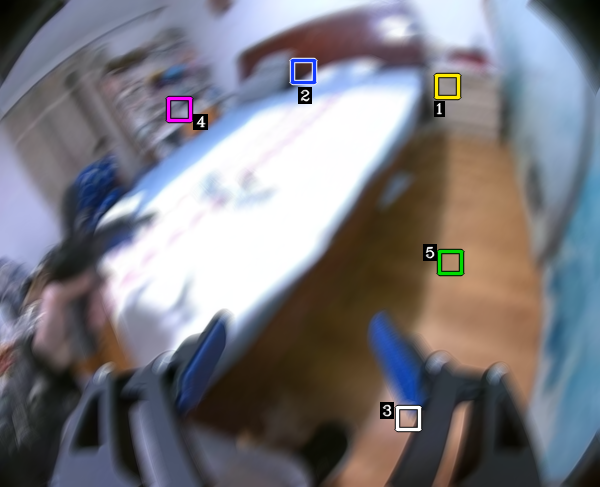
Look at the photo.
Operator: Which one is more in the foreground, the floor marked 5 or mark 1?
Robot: The floor marked 5, by the look of it.
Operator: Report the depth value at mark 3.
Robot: Approximately 45.3 centimetres.
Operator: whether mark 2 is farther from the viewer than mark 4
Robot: Nope
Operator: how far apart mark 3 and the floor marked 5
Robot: About 53.2 centimetres, straight-line.
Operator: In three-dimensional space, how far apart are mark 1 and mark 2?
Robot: They're about 112.2 centimetres apart.
